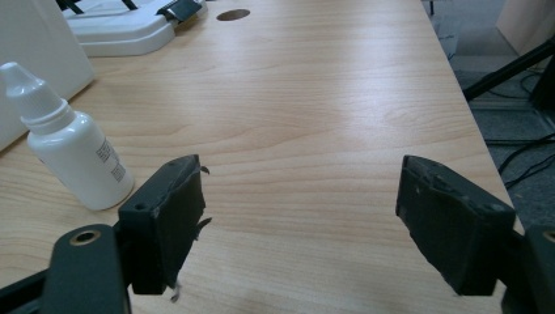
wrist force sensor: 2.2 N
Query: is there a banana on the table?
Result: no, there's no banana on the table.
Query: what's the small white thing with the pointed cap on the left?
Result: a plastic squeeze bottle
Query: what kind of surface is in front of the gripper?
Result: a light wood-grain tabletop
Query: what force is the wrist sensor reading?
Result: the wrist sensor is reading 2.2 N.
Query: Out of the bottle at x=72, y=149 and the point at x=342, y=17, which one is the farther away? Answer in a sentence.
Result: It would be the point at x=342, y=17.
